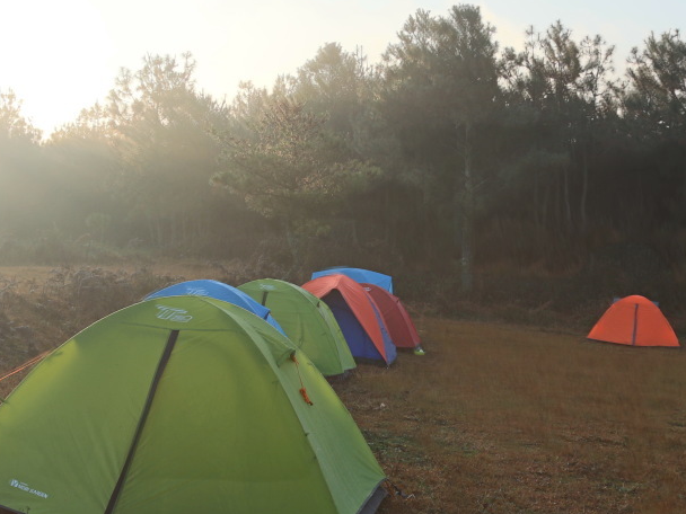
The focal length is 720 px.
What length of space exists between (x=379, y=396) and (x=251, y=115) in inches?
1393

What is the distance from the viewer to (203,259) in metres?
38.6

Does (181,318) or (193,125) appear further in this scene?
(193,125)

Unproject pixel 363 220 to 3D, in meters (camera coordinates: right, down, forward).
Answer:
(1.04, -1.78, 34.61)

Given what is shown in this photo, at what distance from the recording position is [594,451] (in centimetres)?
861

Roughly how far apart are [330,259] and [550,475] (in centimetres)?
2320

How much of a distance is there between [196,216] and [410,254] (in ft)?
58.4

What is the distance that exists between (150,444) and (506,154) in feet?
78.7

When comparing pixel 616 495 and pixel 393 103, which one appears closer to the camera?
pixel 616 495

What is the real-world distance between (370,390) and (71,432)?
625cm

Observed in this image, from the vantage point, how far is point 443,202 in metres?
29.6

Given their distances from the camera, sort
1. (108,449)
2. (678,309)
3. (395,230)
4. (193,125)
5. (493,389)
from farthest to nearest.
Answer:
(193,125) > (395,230) > (678,309) > (493,389) > (108,449)

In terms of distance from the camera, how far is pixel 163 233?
47783 millimetres

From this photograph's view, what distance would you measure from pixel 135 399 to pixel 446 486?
3133 millimetres

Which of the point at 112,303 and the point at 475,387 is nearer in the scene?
the point at 475,387

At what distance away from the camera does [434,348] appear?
1670 centimetres

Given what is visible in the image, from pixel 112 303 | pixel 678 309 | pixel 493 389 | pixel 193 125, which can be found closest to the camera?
pixel 493 389

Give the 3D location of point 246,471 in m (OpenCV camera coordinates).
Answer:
(-0.75, 1.70, 5.82)

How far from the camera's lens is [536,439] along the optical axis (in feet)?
30.1

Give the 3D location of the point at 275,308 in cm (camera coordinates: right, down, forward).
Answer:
(-115, 89, 1274)

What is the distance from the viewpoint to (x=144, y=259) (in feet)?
118

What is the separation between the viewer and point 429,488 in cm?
711

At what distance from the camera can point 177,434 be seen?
19.7ft
